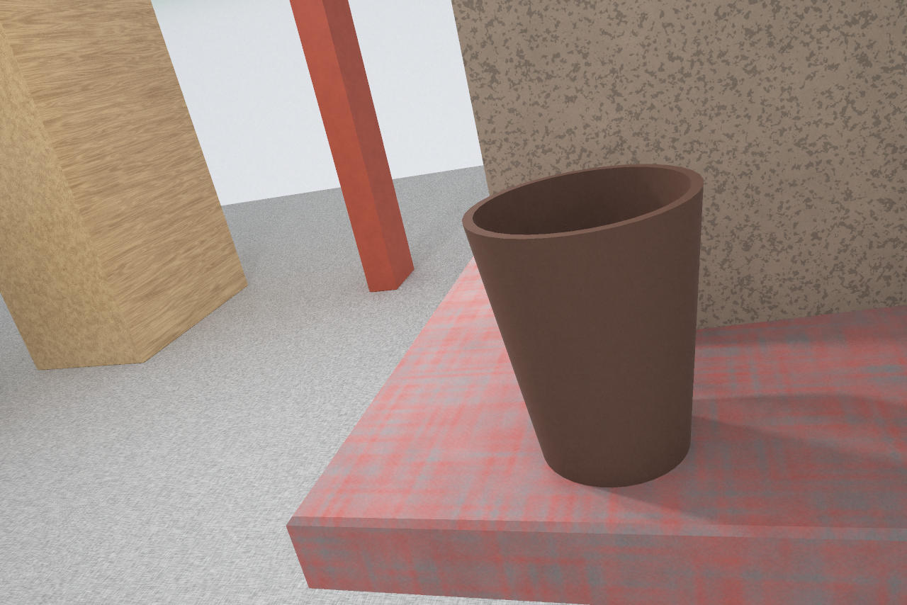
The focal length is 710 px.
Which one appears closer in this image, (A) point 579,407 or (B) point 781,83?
(A) point 579,407

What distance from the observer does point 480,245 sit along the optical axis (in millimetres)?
183

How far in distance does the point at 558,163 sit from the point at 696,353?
3.44 inches

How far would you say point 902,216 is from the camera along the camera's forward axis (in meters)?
0.251

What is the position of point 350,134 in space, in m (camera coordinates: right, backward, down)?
(-0.400, -2.737, -0.652)

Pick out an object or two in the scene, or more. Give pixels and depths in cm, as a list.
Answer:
- cup (599, 312): 17.4 cm

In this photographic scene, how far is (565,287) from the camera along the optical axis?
0.173 meters

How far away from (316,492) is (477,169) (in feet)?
15.737

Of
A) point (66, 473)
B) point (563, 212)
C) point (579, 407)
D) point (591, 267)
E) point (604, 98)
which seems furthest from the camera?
point (66, 473)

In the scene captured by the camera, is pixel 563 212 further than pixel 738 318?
No

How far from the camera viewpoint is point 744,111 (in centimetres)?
24.5

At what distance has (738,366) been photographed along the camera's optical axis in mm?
248

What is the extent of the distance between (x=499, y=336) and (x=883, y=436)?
0.154m

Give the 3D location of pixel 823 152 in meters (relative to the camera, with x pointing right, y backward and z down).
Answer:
(0.129, -0.247, -0.052)

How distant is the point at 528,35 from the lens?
0.246 m

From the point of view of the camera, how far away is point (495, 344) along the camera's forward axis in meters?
0.306

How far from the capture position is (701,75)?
0.243 m

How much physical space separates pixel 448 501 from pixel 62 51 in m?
2.903
